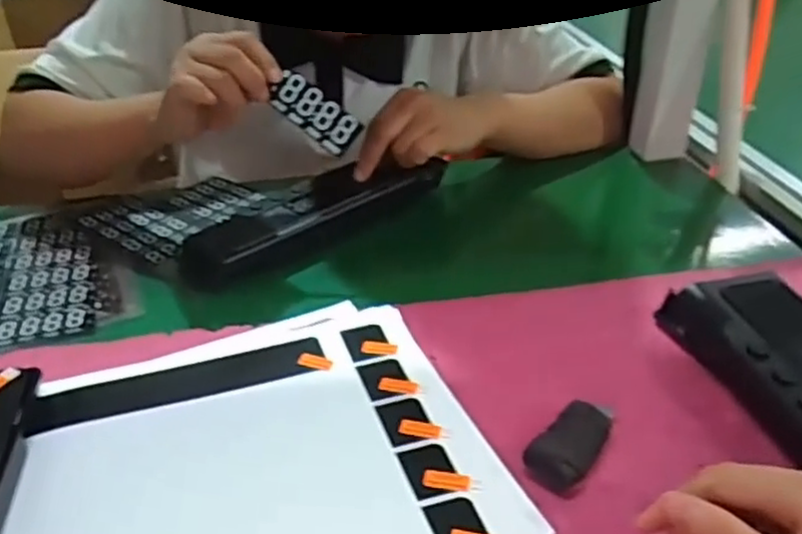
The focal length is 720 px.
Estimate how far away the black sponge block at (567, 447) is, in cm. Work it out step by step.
Edges: (535, 481), (606, 411)
Actual size ≈ 5.3 cm
Apparent size = √((606 - 535)² + (481 - 411)²) = 100 px
Depth = focal length × actual size / apparent size = 720 × 5.3 / 100 = 38.2 cm
